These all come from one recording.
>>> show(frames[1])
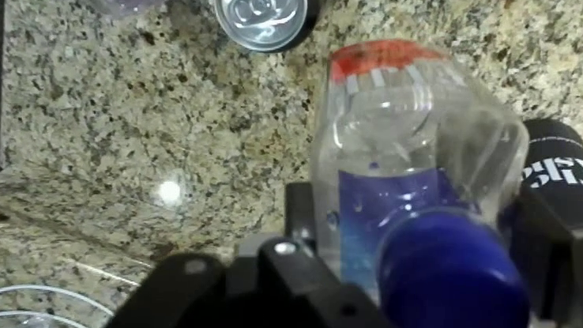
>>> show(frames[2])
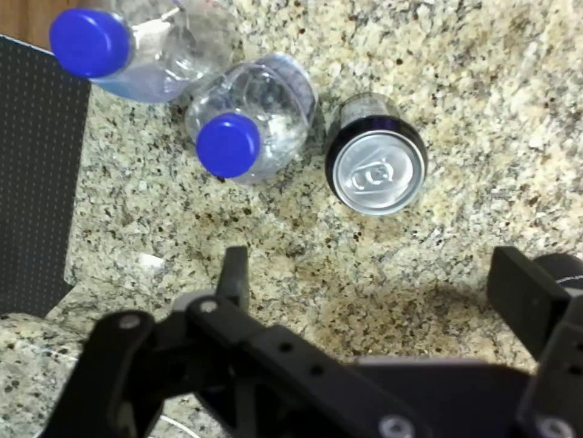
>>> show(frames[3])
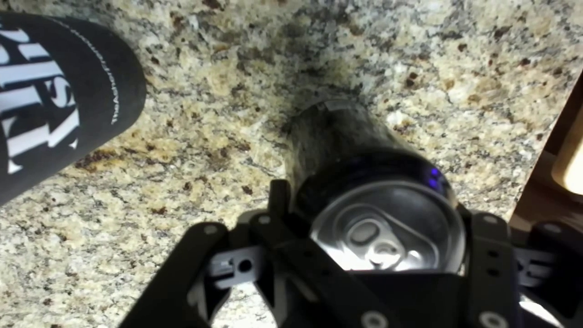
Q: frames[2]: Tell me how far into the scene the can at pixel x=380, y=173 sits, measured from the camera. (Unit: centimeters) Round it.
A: 27
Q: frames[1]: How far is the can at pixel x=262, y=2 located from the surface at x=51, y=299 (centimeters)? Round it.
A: 30
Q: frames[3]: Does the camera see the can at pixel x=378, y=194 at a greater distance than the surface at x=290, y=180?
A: No.
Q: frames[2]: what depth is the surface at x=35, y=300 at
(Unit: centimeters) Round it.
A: 157
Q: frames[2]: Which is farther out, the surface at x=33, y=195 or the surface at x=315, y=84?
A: surface at x=33, y=195
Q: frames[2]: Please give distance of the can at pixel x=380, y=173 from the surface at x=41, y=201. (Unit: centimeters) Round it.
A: 141
